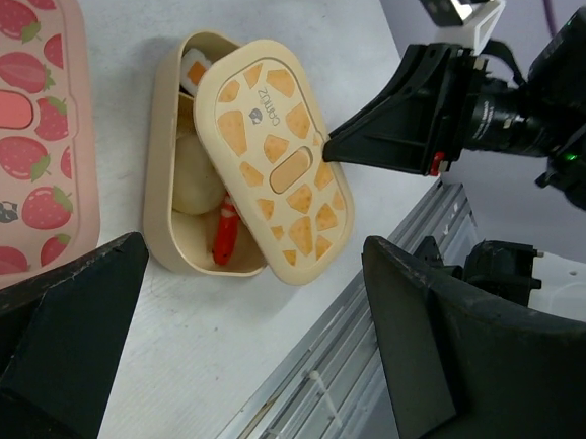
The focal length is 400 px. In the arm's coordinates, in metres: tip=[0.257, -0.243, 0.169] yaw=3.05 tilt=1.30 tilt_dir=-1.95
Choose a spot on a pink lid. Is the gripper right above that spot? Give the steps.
Pink lid: pixel (0, 135)
Spot straight below the gripper: (85, 274)
Offset right in the image ≈ -0.069 m
Offset up in the image ≈ 0.058 m
Image right, in the arm's axes = (cos(yaw), sin(yaw)) = (cos(3.05), sin(3.05)) = (-0.996, 0.091)
Image up, in the arm's axes = (-sin(yaw), cos(yaw)) = (-0.091, -0.996)
Move = offset right × image right + offset up × image up = -0.069 × (-0.996, 0.091) + 0.058 × (-0.091, -0.996) = (0.063, -0.064) m
Target = tip + move = (0.257, -0.243) + (0.063, -0.064) = (0.320, -0.307) m
Distance to move = √(0.063² + (-0.064)²) = 0.090 m
Lined up (within 0.02 m)? 0.090 ≥ 0.02, so no
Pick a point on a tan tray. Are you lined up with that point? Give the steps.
Tan tray: pixel (164, 155)
Spot straight below the gripper: (85, 274)
Offset right in the image ≈ 0.028 m
Offset up in the image ≈ 0.079 m
Image right, in the arm's axes = (cos(yaw), sin(yaw)) = (cos(3.05), sin(3.05)) = (-0.996, 0.091)
Image up, in the arm's axes = (-sin(yaw), cos(yaw)) = (-0.091, -0.996)
Move = offset right × image right + offset up × image up = 0.028 × (-0.996, 0.091) + 0.079 × (-0.091, -0.996) = (-0.035, -0.076) m
Target = tip + move = (0.257, -0.243) + (-0.035, -0.076) = (0.222, -0.319) m
Distance to move = √((-0.035)² + (-0.076)²) = 0.084 m
Lined up (within 0.02 m)? 0.084 ≥ 0.02, so no
